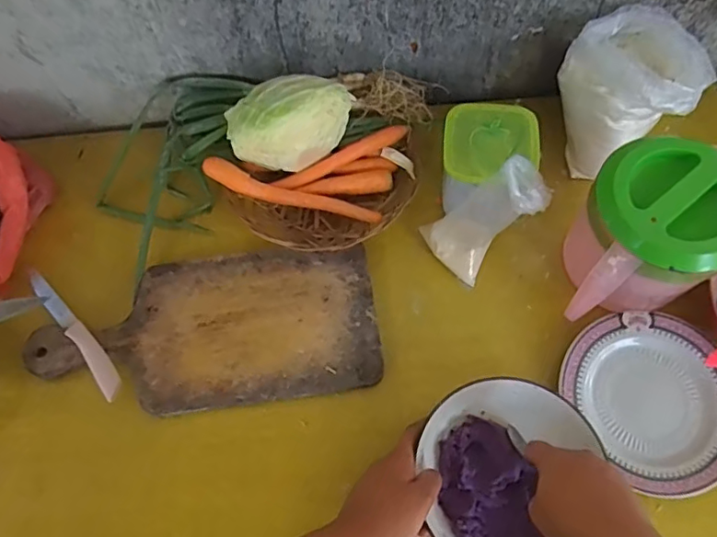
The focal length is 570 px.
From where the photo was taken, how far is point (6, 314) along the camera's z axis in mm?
572

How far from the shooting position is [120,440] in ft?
1.864

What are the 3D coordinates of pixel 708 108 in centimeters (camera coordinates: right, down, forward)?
(45.5, -20.9, 73.7)

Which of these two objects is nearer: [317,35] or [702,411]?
[702,411]

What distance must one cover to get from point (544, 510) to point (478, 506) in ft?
0.352

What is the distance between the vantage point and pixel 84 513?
54.9 centimetres

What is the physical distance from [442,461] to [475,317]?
163mm

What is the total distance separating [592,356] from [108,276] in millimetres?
526

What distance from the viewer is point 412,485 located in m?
0.483

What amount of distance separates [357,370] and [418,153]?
265mm

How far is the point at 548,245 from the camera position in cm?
65.4

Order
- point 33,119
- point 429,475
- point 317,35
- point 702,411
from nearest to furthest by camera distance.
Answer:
1. point 429,475
2. point 702,411
3. point 317,35
4. point 33,119

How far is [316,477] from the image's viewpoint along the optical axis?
1.830 ft

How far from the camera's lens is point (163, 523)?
0.541 metres

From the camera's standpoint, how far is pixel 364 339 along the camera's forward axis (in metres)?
0.597

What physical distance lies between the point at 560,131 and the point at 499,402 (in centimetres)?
35.8

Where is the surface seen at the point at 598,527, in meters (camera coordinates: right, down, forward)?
(0.166, 0.179, 0.392)

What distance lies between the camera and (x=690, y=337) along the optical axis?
1.893ft

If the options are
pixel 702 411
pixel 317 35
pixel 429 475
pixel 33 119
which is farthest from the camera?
pixel 33 119

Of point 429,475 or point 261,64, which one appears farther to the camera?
point 261,64

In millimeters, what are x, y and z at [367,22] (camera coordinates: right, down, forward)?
(10, -271, 623)

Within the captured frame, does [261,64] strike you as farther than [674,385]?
Yes

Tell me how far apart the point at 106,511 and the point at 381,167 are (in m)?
0.462
